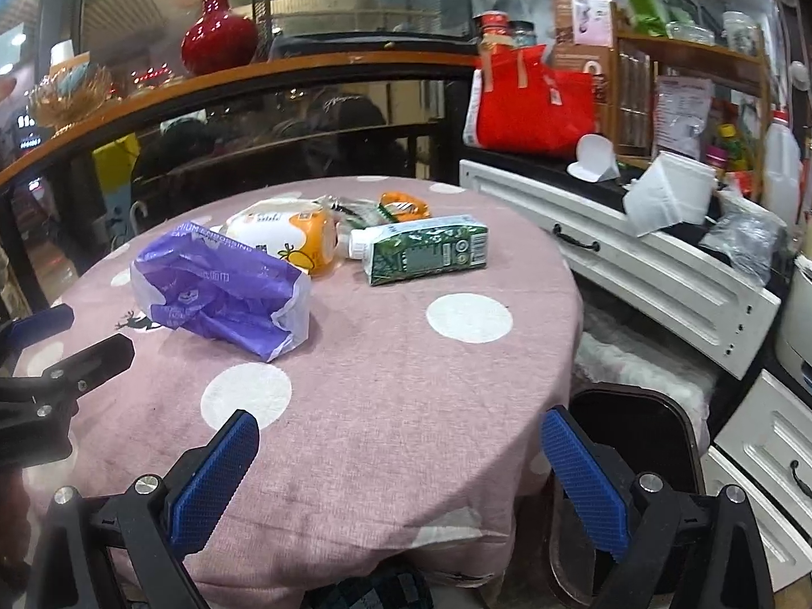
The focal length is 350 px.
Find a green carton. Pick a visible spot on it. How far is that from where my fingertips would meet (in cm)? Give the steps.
Where the fingertips would meet: at (405, 408), depth ≈ 12.9 cm
Green carton: at (426, 249), depth ≈ 32.2 cm
Ahead = object depth - fingertip depth = 32.2 - 12.9 = 19.3 cm
Right of the fingertips ≈ 2.2 cm
Down from the fingertips ≈ -9.5 cm
Total distance = sqrt(ahead^2 + right^2 + down^2) = sqrt(19.3^2 + 2.2^2 + (-9.5)^2) = 21.6 cm
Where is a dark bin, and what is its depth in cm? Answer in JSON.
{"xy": [634, 436], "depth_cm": 41.8}
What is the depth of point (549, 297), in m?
0.304
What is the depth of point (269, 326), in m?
0.248
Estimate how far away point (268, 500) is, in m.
0.157
